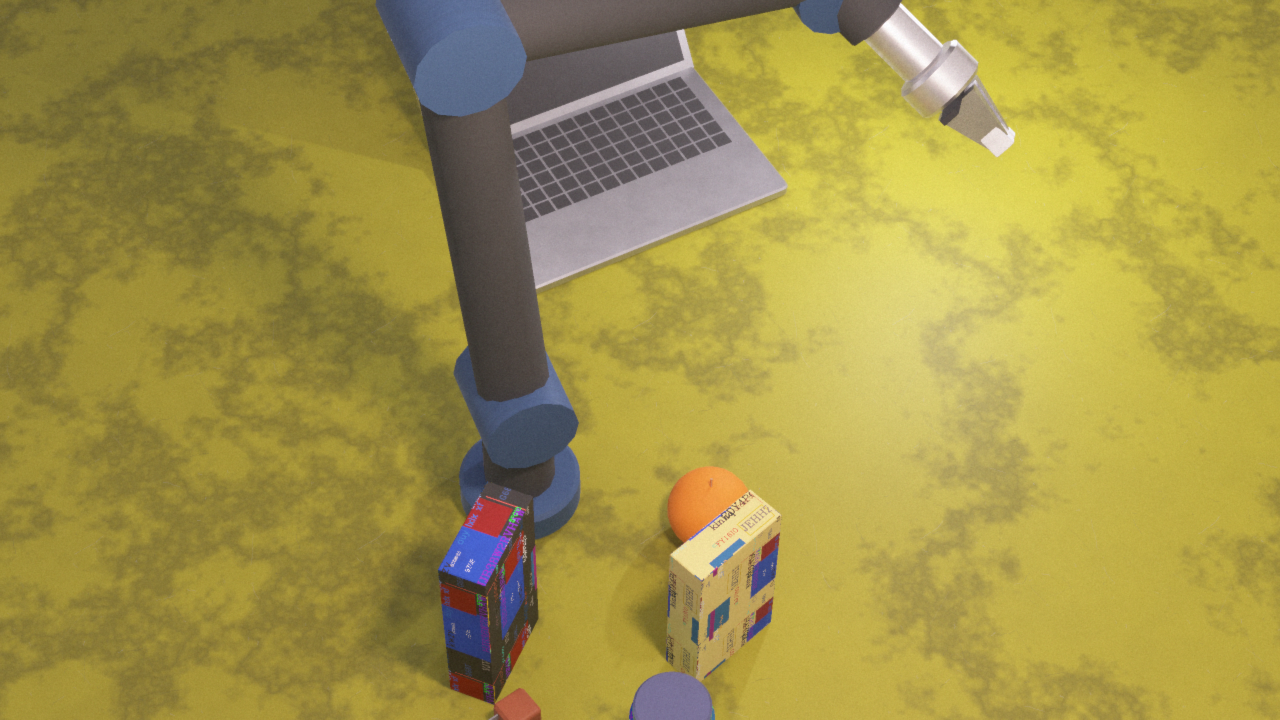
d(pixel (472,342), the box at (722,586)) - 0.29 meters
pixel (1021,563) depth from viewpoint - 2.06 meters
viewer distance to pixel (1184,594) - 2.04 meters
larger camera distance the box at (722,586) or pixel (178,255) - Pixel (178,255)
